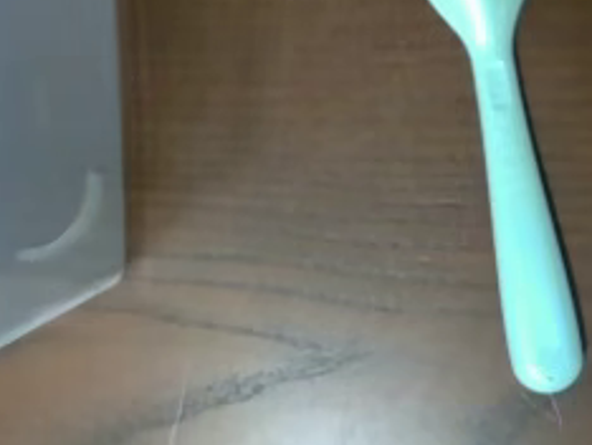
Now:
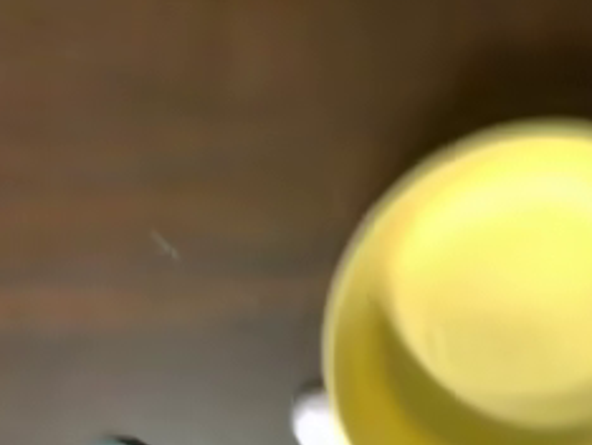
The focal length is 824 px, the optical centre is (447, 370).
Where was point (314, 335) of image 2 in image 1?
out of view
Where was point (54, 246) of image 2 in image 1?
out of view
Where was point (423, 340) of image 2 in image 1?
out of view
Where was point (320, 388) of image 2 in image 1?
out of view
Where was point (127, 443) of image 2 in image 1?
out of view
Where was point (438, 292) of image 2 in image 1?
out of view
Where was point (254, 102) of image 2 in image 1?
out of view
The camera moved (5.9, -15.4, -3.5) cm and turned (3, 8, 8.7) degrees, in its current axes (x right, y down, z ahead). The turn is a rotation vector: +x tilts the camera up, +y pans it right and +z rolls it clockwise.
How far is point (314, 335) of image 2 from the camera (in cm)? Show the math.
Match in image 1: out of view, so can't triangulate
Depth: about 25.8 cm
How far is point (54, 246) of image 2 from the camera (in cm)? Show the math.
Match in image 1: out of view, so can't triangulate
Depth: about 24.5 cm
